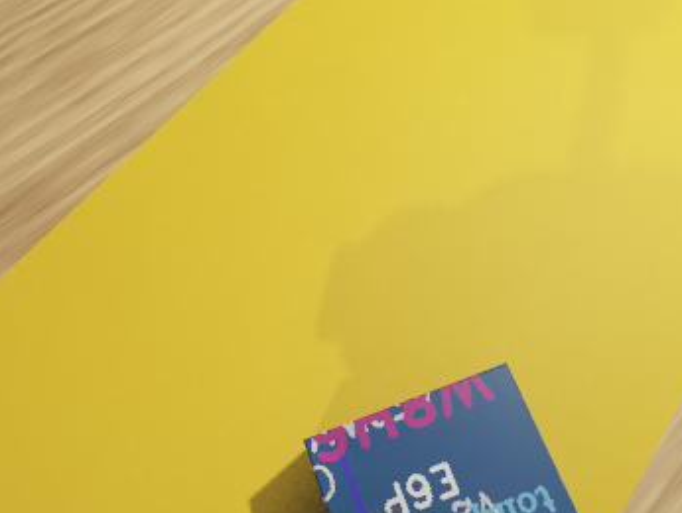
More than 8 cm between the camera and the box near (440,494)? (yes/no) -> yes
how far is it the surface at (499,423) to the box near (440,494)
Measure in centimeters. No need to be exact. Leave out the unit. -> 3
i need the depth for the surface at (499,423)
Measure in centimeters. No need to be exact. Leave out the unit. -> 19
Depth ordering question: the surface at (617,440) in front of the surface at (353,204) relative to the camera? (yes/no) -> yes
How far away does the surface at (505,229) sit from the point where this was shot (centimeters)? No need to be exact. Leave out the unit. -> 24
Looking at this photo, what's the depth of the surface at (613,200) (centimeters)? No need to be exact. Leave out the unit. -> 25
